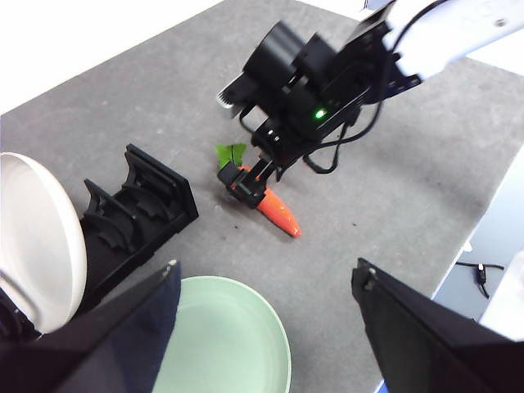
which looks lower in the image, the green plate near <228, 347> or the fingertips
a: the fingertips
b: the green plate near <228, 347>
b
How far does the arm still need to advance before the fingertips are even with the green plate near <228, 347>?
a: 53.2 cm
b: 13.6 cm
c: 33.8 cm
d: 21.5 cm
d
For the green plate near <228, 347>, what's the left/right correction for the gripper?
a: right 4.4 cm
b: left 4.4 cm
b
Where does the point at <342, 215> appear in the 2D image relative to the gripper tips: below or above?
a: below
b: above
b
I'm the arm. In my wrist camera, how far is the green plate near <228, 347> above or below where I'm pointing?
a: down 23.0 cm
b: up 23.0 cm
a
